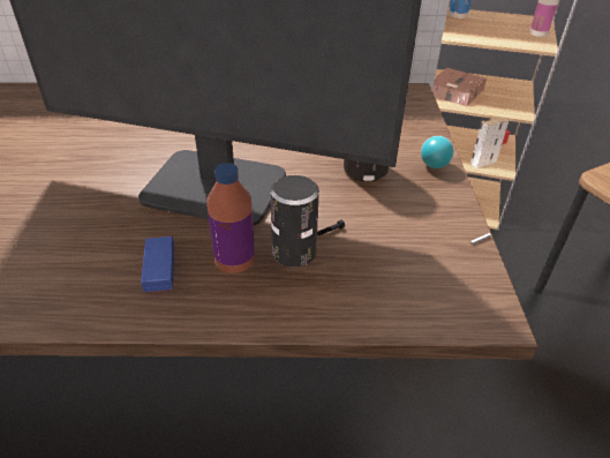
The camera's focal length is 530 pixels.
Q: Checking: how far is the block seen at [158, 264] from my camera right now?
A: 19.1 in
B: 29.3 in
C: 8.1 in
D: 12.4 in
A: B: 29.3 in
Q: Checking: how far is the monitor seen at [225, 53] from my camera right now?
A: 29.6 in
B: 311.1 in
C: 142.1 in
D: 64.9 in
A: A: 29.6 in
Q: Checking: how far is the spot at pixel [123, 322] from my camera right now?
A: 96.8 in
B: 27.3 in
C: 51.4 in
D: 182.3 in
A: B: 27.3 in
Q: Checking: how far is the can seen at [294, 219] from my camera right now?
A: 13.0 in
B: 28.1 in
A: B: 28.1 in
